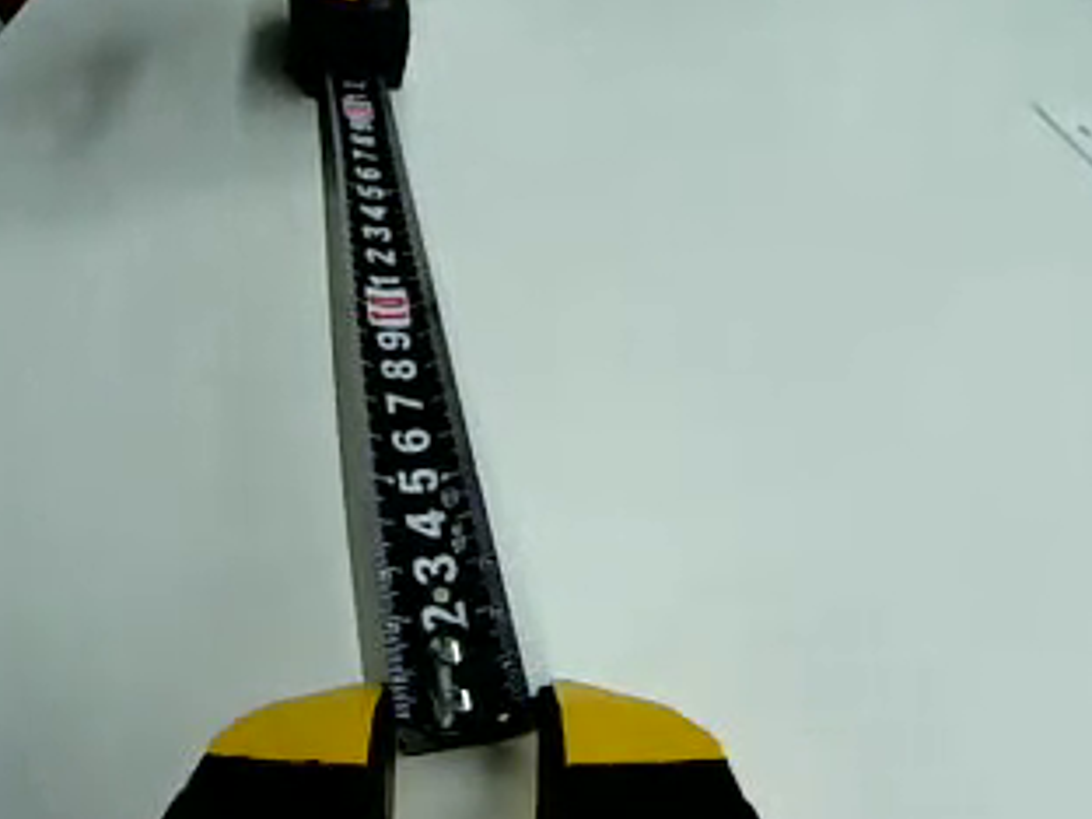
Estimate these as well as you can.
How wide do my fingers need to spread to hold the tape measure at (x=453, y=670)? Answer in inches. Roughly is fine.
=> That'd be about 1 inch.
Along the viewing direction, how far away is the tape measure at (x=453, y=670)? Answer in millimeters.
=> Around 116 millimeters.
